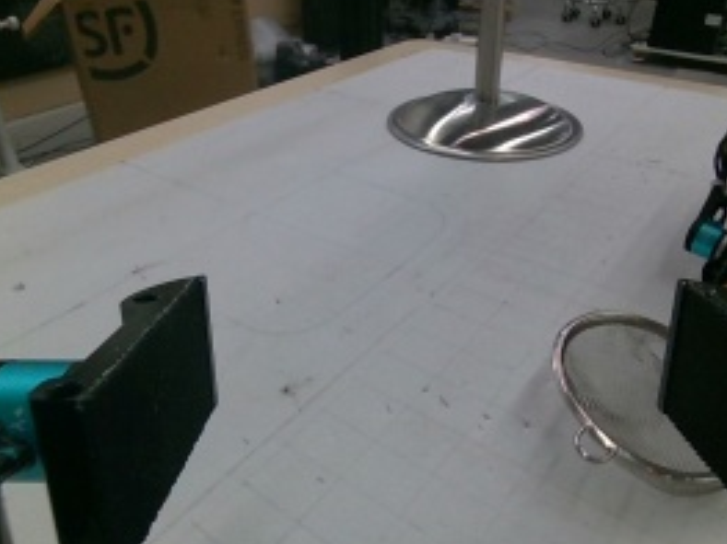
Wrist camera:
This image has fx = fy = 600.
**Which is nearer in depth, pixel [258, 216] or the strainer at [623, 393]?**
The strainer at [623, 393].

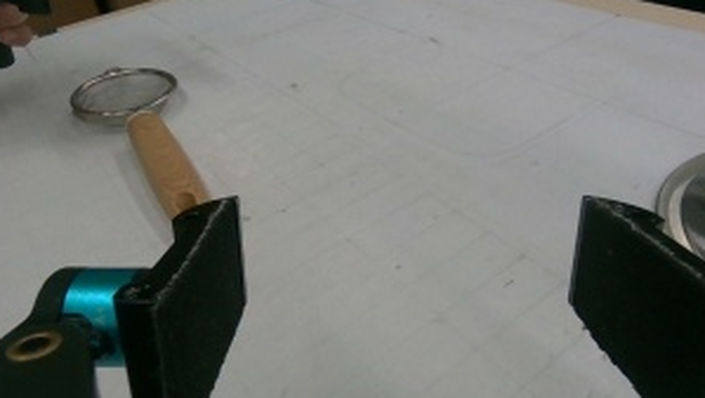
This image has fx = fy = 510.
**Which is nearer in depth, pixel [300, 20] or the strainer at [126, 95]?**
The strainer at [126, 95].

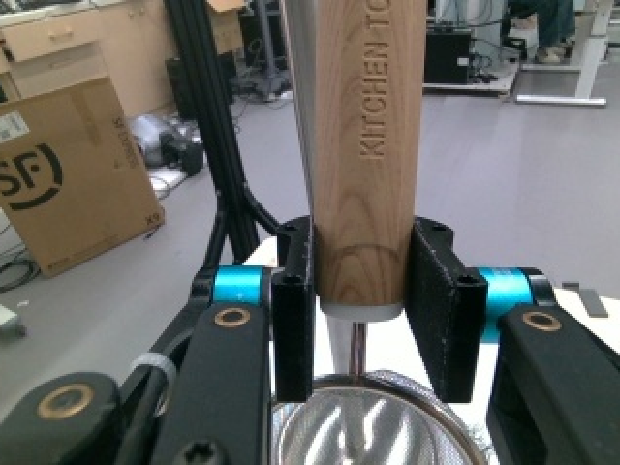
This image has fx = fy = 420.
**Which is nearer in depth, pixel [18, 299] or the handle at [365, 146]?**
The handle at [365, 146].

